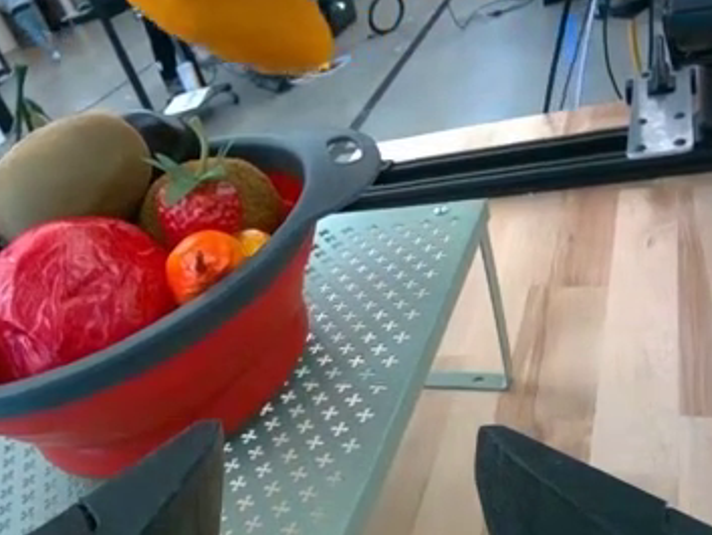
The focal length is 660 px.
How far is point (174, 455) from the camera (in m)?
0.09
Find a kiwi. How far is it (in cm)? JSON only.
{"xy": [73, 174], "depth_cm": 25.0}
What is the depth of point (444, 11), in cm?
416.1
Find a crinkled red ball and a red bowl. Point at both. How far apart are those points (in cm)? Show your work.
Crinkled red ball: at (77, 291), depth: about 21.5 cm
Red bowl: at (202, 366), depth: about 23.0 cm
Difference across the image: about 4.7 cm
Depth difference = 23.0 - 21.5 = 1.5 cm
Straight-line distance = sqrt(difference across the image^2 + depth difference^2) = sqrt(4.7^2 + 1.5^2) = 4.9 cm
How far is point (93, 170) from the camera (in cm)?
25.2
